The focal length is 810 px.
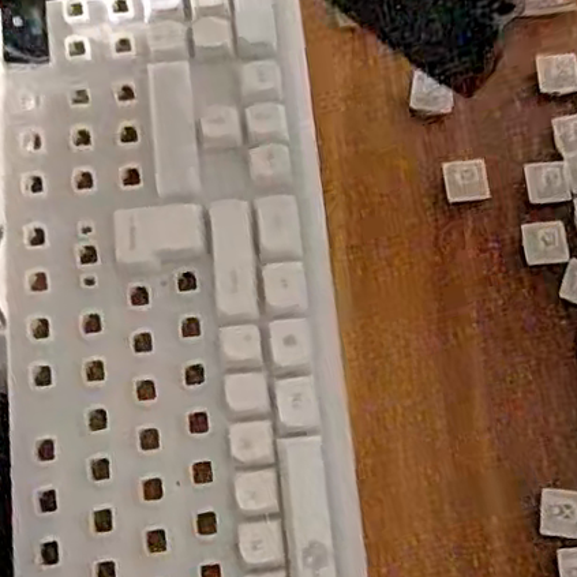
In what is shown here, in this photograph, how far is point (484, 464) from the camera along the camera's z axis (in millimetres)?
303

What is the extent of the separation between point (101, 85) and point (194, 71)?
0.039 m

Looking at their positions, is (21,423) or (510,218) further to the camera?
(510,218)

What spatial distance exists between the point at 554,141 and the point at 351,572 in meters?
0.195

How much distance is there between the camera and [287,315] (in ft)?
1.028

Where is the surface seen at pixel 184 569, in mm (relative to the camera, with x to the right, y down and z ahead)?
(-38, 101, 286)

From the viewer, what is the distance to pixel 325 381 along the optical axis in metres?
0.308

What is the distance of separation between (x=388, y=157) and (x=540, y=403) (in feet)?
0.388

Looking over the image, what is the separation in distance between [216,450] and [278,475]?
25 millimetres

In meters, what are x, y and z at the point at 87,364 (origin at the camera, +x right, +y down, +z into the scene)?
(-0.076, 0.029, 0.310)

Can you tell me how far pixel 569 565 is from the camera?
290 millimetres

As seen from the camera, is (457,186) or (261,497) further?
(457,186)

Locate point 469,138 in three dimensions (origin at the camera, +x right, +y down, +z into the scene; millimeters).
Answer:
(76, -62, 343)

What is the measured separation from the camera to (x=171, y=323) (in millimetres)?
315

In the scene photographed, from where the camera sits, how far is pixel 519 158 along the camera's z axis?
0.341m

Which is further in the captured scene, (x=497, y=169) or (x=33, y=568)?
(x=497, y=169)

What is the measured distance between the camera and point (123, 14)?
354 millimetres

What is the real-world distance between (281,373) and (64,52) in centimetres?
16.3

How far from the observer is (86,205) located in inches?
12.93

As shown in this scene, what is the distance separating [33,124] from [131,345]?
10.1cm

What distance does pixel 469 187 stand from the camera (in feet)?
1.098
